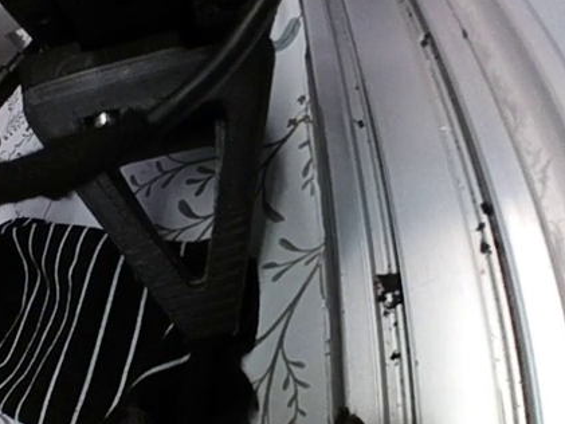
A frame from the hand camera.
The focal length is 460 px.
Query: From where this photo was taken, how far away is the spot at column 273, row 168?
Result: 15.7 centimeters.
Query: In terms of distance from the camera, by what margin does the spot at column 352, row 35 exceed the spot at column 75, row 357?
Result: 2.7 centimeters.
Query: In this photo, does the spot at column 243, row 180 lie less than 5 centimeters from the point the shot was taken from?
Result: No.
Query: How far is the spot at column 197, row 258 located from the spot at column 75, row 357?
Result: 6.0 centimeters.
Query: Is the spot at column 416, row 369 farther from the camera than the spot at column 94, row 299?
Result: No.
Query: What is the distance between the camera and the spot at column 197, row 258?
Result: 14.2 centimeters.
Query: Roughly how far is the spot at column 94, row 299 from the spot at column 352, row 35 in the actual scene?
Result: 14.2 centimeters.
